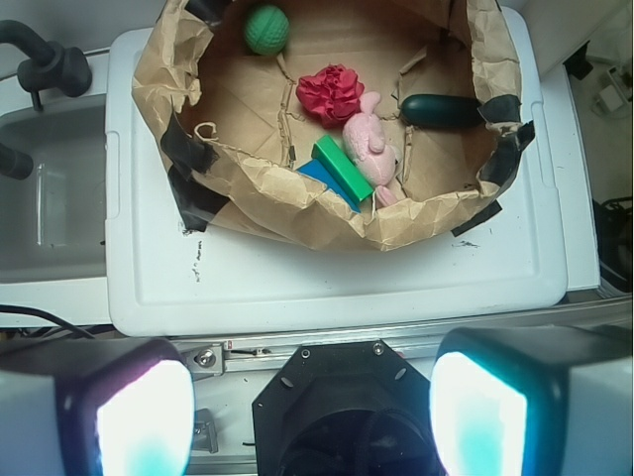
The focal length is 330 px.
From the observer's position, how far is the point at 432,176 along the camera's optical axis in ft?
0.90

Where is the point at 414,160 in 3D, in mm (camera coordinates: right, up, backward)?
(97, 70, -277)

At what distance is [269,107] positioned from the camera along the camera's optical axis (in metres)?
0.29

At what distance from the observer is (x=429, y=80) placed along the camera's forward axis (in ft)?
0.92

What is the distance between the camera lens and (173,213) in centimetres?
31.2

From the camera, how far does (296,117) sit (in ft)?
0.95

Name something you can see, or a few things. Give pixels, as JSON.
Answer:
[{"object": "red paper", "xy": [329, 94]}, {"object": "white desk", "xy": [327, 284]}]

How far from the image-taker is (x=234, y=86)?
0.29m

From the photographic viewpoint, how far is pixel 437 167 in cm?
27.6

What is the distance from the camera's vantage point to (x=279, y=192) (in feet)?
0.62
